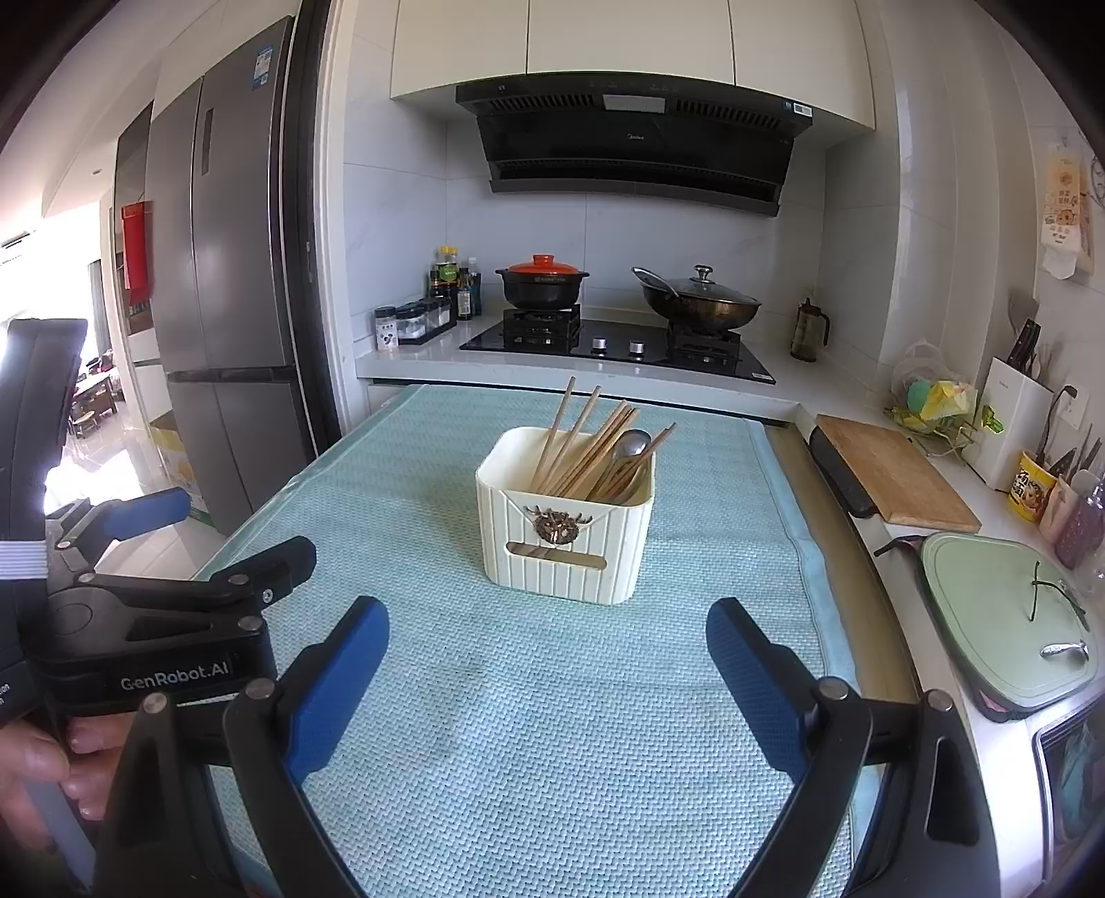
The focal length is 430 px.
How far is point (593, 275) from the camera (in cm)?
126.0
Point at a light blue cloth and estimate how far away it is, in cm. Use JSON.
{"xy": [527, 743], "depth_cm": 28.8}
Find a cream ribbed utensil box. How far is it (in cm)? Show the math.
Position in the image: (531, 535)
Edges: (477, 497), (646, 532)
Apparent size = sqrt((646 - 477)**2 + (532 - 497)**2) = 173 px
Physical size ~ 15.4 cm
Depth = focal length * physical size / apparent size = 430 * 15.4 / 173 = 38.3 cm
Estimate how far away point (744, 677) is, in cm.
8.2
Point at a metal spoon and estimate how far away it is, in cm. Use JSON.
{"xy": [630, 444], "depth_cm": 44.0}
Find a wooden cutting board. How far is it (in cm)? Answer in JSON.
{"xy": [911, 494], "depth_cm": 43.9}
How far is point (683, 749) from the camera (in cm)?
27.7
